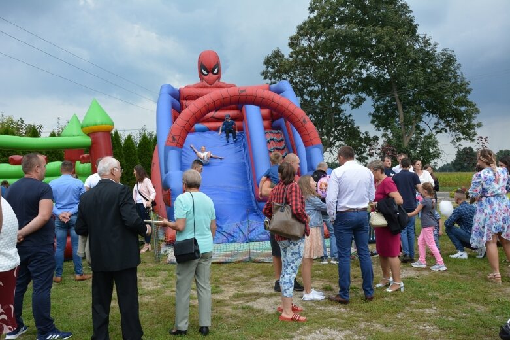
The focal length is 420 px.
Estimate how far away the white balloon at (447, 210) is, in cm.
767.6
